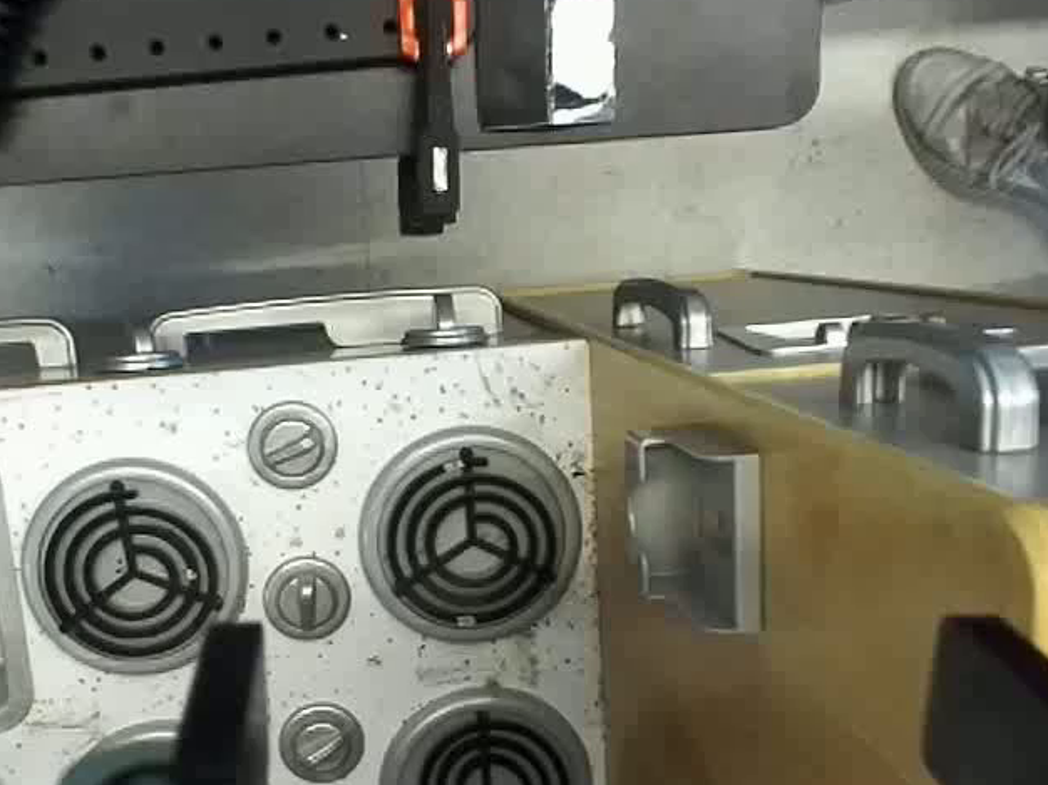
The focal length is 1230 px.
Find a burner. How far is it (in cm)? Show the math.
Location: (133, 538)
Endpoints: (56, 641), (207, 490)
Apparent size = sqrt((207 - 56)**2 + (641 - 490)**2) = 214 px
Real size ~ 12.9 cm
Depth = focal length * real size / apparent size = 1230 * 12.9 / 214 = 74.1 cm
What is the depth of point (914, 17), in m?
1.20
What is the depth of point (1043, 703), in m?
0.14
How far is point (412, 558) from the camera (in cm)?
74.7
